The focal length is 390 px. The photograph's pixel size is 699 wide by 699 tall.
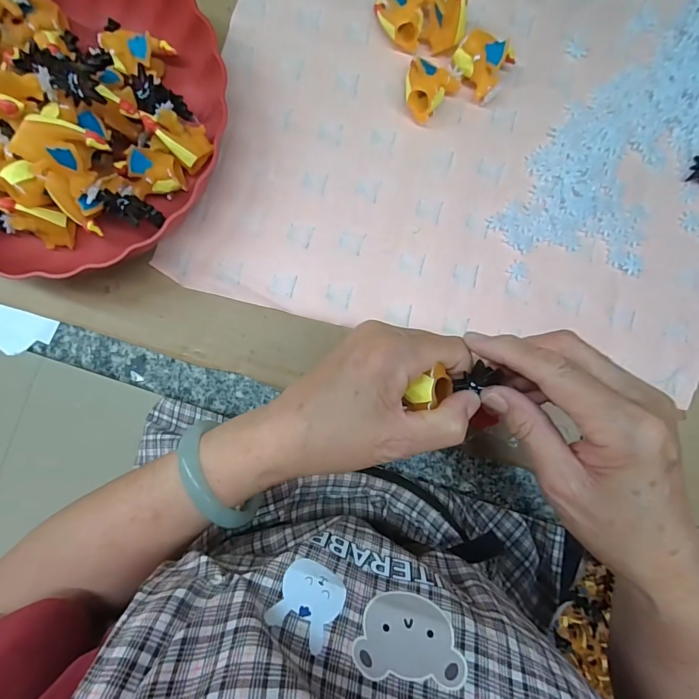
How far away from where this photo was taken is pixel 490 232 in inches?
12.40

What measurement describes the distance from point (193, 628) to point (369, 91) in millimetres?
376

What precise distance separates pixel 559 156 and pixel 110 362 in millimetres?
396

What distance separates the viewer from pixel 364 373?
0.626 feet

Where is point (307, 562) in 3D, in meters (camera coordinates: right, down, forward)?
(-0.022, 0.111, 0.198)

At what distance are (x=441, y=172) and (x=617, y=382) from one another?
0.706ft

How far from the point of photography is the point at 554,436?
0.633 feet

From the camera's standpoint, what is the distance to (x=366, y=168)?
1.038 ft

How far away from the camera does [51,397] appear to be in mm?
1073

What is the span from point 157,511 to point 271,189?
9.66 inches

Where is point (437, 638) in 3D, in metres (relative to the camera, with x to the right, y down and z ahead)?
(0.042, 0.140, 0.183)

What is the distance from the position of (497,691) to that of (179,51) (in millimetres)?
453

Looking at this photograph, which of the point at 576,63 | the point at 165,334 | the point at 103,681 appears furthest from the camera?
the point at 576,63

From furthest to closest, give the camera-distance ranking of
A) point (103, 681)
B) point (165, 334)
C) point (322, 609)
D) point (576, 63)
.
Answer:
point (576, 63) → point (165, 334) → point (322, 609) → point (103, 681)

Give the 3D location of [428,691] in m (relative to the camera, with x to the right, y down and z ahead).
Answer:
(0.034, 0.150, 0.166)

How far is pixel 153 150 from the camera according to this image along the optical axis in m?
0.281

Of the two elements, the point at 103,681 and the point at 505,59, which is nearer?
the point at 103,681

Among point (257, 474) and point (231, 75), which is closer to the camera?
point (257, 474)

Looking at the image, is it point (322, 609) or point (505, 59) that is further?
point (505, 59)

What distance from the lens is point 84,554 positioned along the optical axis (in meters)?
0.217

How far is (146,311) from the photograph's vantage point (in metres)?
0.301

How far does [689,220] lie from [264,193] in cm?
34.8

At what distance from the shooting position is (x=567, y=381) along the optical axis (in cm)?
17.2
